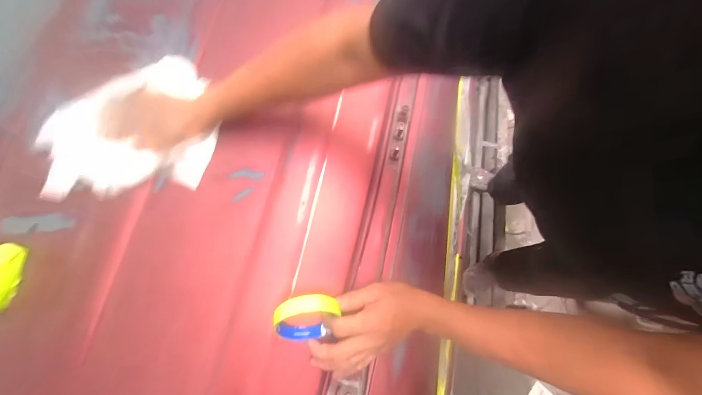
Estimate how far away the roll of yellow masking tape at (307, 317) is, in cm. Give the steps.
Endpoints: (272, 315), (342, 314)
Actual size ≈ 8.7 cm
Apparent size = sqrt((342 - 272)^2 + (315 - 314)^2) = 70 px
Focal length ≈ 300 px
Distance from the camera = focal length * actual size / apparent size = 300 * 8.7 / 70 = 37.3 cm
